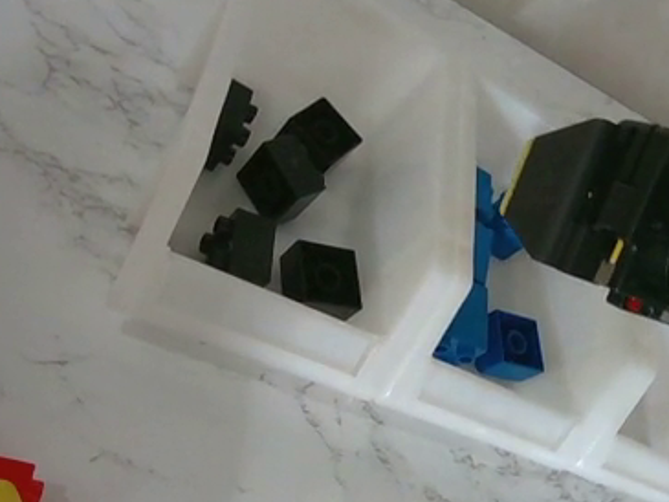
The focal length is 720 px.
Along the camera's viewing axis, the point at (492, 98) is 0.39 m out.
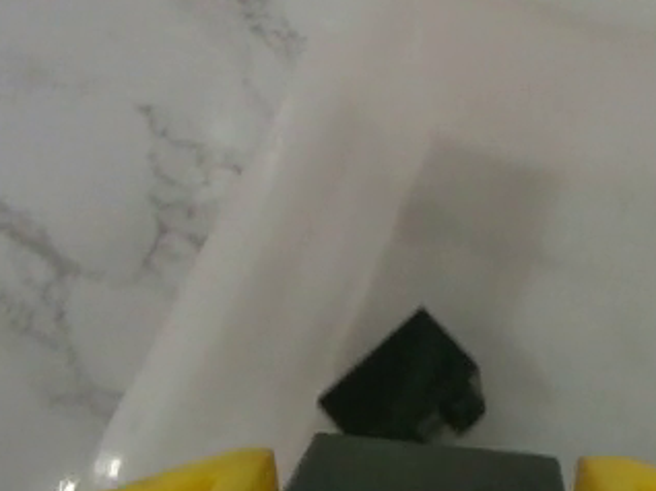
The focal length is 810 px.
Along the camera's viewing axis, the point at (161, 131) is 0.25 m out.
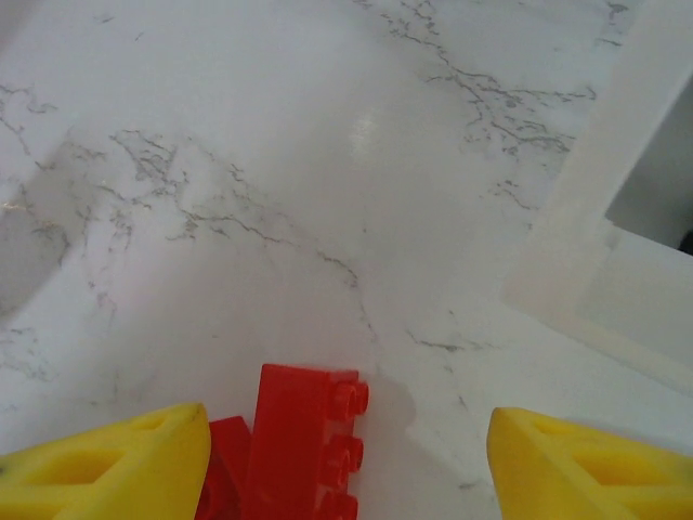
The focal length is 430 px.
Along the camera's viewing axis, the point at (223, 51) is 0.18 m out.
